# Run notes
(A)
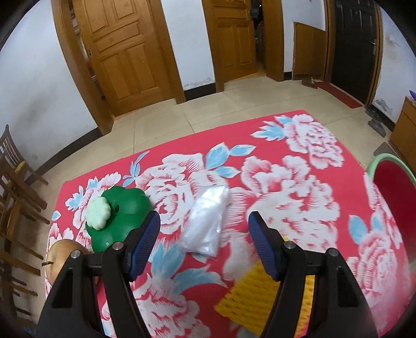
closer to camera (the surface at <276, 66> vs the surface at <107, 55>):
the surface at <107, 55>
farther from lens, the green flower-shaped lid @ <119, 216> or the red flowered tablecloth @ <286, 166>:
the red flowered tablecloth
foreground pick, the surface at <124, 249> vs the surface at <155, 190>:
the surface at <124, 249>
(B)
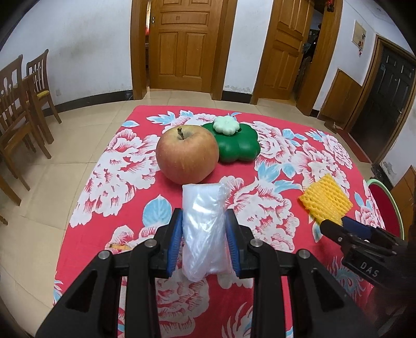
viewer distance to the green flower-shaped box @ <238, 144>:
21.7 centimeters
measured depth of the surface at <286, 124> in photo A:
24.7 centimeters
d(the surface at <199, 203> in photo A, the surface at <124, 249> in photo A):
8.7 centimeters
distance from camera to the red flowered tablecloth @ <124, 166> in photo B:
19.9 centimeters
